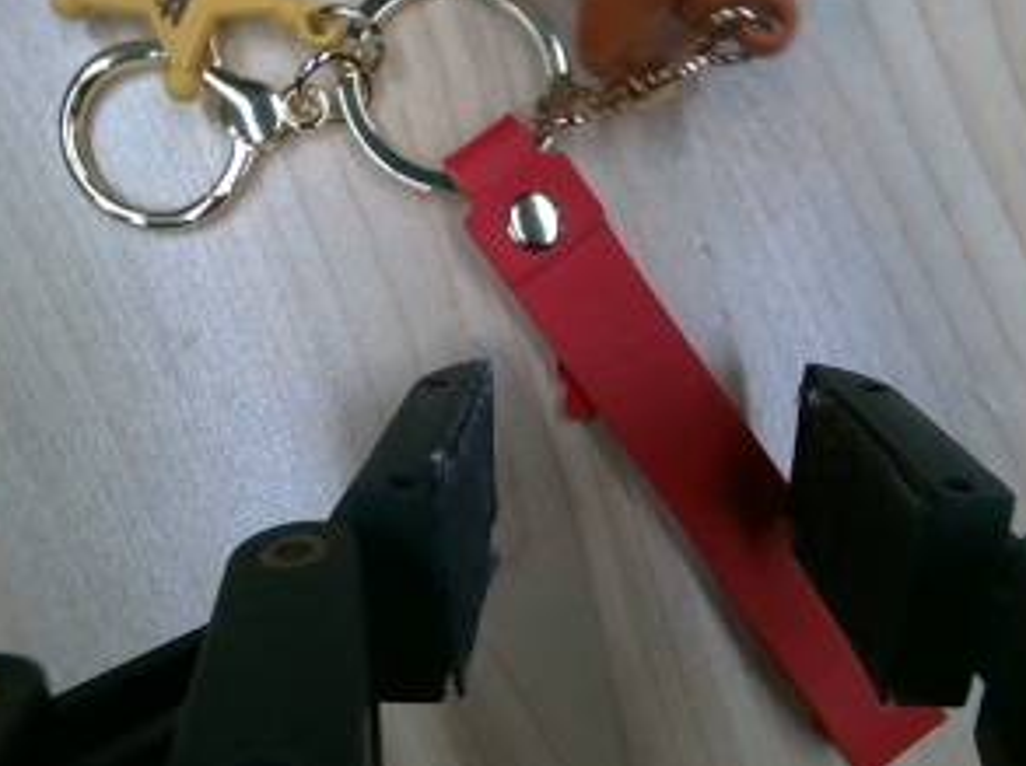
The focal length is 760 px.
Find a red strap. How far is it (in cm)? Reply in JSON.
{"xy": [642, 383], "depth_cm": 10.6}
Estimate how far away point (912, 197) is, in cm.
11.6
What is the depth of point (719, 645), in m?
0.119
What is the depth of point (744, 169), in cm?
11.2
